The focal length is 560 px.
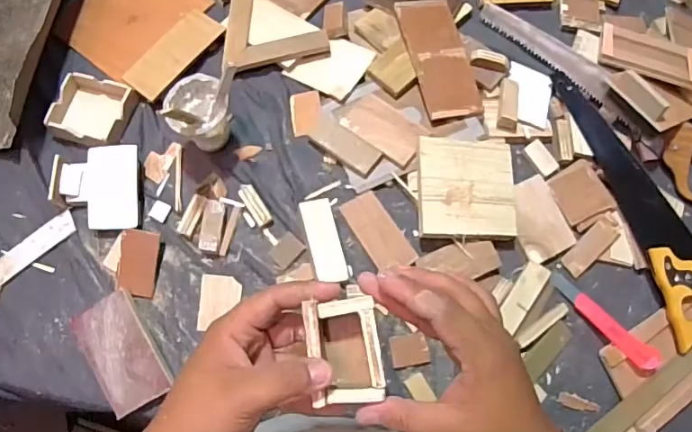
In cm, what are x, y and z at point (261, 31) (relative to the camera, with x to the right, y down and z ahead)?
(-11.1, -24.3, 69.4)

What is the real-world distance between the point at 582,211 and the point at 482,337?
424 mm

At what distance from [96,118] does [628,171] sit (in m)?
0.695

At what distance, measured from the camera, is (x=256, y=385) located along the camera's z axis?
291 millimetres

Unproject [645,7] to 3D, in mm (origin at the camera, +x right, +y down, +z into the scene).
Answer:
(478, -358, 768)

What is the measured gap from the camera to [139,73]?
657 millimetres

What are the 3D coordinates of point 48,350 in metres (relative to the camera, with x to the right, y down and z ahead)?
(-0.358, 0.149, 0.579)

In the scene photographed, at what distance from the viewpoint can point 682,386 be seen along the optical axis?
60.2cm

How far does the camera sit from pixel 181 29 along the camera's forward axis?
68.3 cm

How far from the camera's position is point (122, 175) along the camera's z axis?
611mm

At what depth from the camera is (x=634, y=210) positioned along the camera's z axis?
67.1cm

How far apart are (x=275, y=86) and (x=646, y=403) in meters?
0.618

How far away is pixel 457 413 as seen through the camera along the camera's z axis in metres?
0.303

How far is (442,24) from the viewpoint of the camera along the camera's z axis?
2.252 ft

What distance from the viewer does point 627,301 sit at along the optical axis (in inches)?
25.35

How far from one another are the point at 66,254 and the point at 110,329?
0.395 ft
